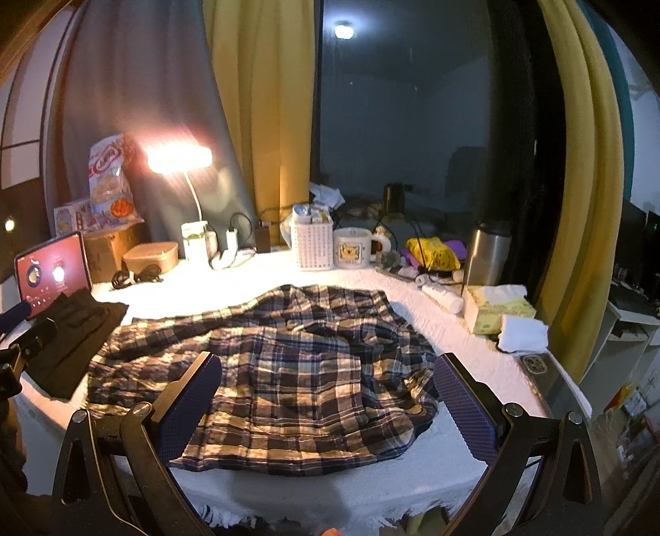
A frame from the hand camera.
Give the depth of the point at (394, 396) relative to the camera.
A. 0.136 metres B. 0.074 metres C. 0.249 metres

C

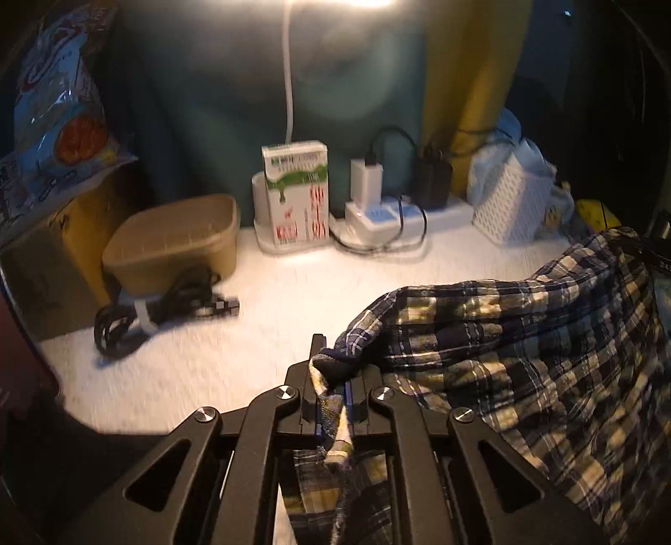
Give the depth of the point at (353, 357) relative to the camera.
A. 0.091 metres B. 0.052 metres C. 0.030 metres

A

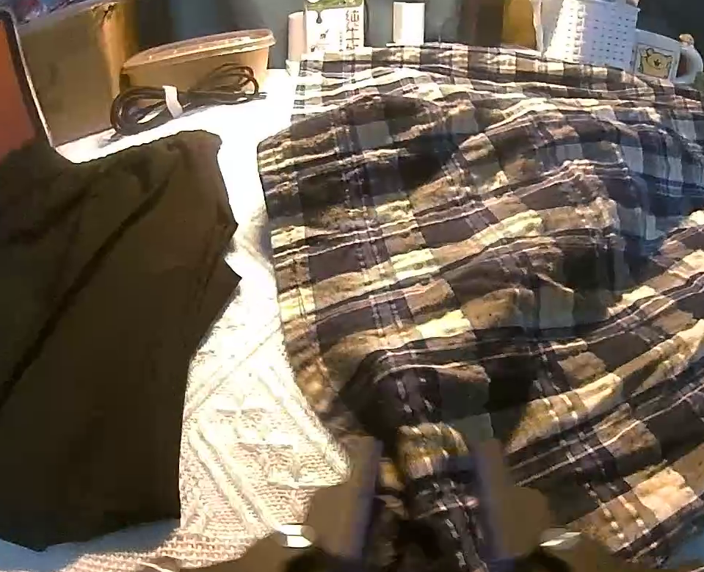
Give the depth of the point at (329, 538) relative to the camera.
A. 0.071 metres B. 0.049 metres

A

